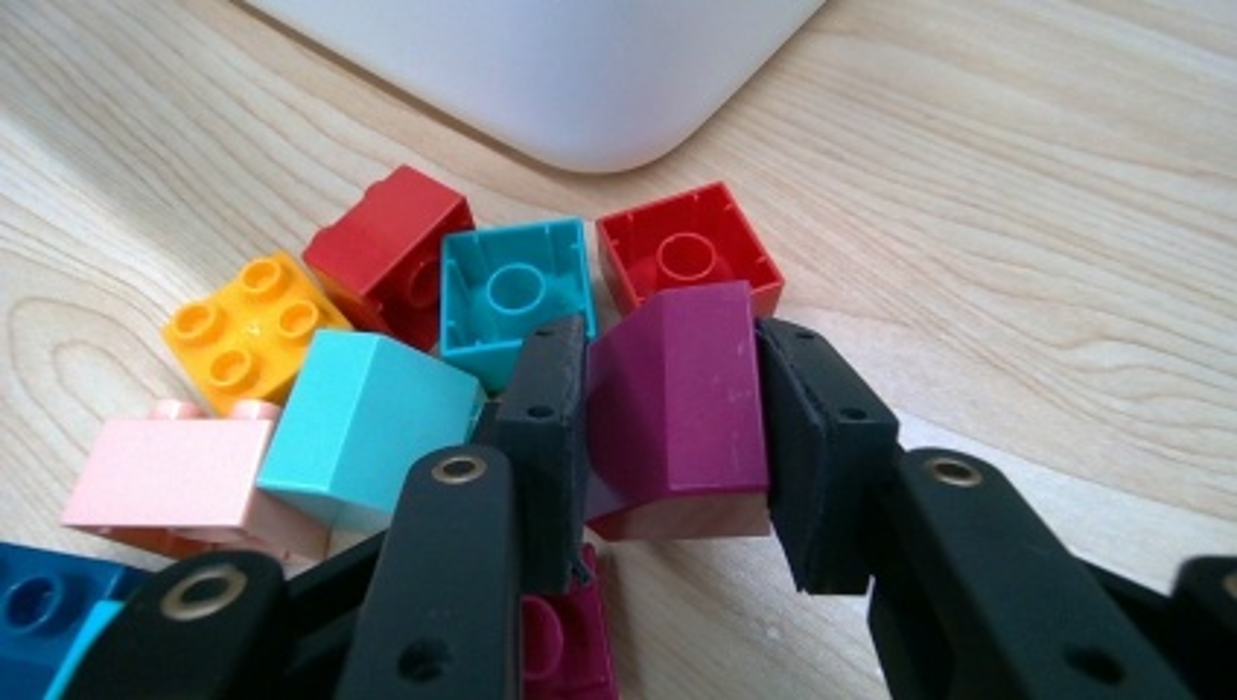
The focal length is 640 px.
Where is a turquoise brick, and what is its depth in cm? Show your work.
Pixel: (517, 296)
Edges: (443, 316), (590, 297)
Apparent span = √((590 - 443)² + (316 - 297)²) = 148 px
Physical span ≈ 3.2 cm
Distance = focal length · physical span / apparent span = 640 · 3.2 / 148 = 13.8 cm
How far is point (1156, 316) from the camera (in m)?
0.153
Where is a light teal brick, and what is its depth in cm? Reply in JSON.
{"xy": [366, 424], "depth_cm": 11.4}
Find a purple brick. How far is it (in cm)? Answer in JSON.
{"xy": [681, 392], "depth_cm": 8.4}
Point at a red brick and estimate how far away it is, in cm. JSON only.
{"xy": [689, 255], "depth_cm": 14.5}
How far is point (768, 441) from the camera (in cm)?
8.9
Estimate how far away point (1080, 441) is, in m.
0.138
